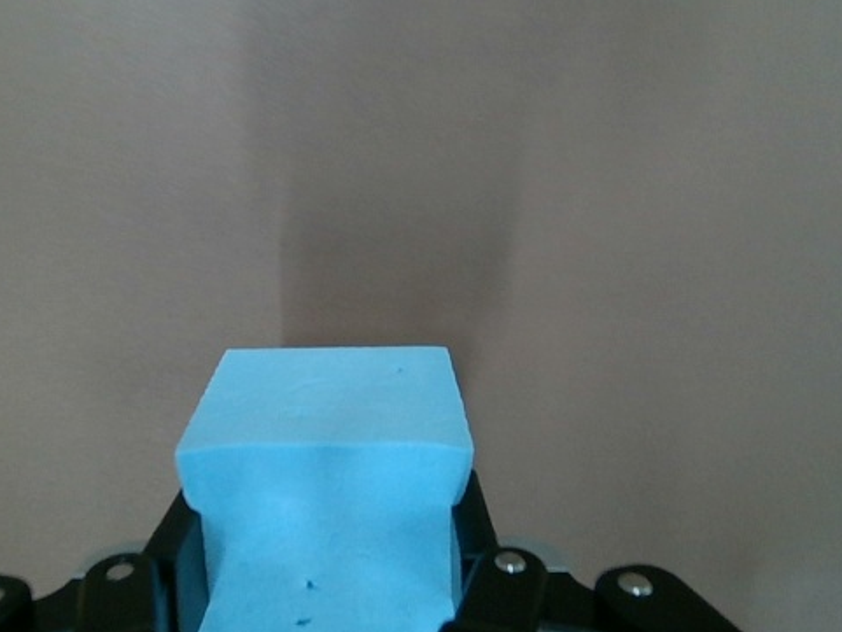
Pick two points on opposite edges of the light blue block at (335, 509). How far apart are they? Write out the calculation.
True span ≈ 5.1 cm
Edge pixels: (195, 509), (450, 509)
Span in the image = 450 − 195 = 255 px
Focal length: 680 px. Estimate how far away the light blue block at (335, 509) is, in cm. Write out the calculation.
Depth = focal length × true span ÷ span in the image = 680 × 5.1 ÷ 255 = 13.6 cm
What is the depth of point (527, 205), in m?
0.226
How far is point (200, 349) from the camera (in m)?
0.230
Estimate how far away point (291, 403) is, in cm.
14.4
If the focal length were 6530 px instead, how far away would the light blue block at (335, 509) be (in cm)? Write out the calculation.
Depth = focal length × true span ÷ span in the image = 6530 × 5.1 ÷ 255 = 130.6 cm
